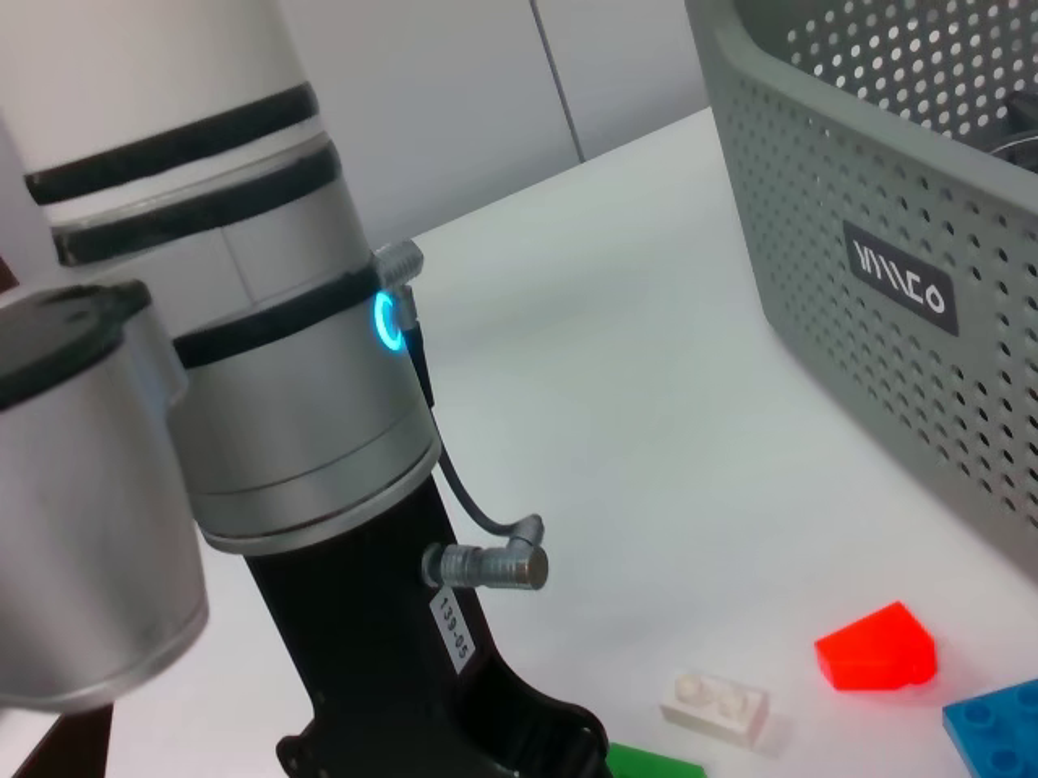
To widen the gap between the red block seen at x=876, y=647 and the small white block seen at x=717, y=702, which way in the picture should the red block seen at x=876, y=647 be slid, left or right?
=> Right.
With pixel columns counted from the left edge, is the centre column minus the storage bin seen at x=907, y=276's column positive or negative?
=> Negative.
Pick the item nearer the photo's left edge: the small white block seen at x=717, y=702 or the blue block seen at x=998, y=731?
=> The small white block.
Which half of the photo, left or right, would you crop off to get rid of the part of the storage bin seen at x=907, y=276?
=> Right.
